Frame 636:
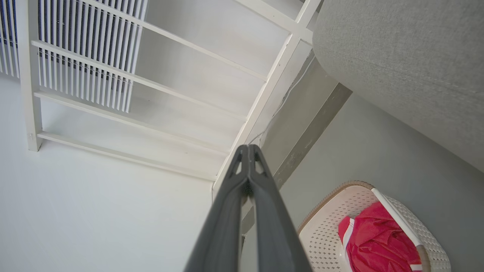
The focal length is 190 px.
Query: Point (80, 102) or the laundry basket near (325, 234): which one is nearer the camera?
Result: laundry basket near (325, 234)
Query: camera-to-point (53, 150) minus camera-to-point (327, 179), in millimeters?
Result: 160
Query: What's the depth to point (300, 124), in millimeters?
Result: 746
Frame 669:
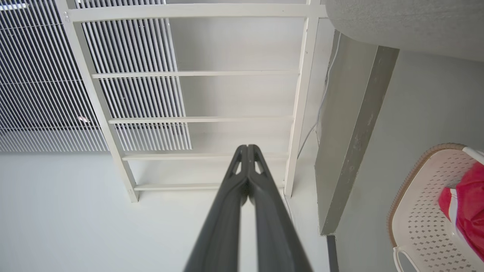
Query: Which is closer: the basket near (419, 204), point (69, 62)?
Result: basket near (419, 204)
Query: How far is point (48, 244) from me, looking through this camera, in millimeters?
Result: 929
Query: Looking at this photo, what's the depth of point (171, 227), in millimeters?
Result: 967
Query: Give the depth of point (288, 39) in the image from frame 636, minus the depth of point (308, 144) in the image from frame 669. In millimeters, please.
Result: -416
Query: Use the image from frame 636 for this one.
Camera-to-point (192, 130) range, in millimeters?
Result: 1064
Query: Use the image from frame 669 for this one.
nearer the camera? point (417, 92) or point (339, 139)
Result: point (417, 92)
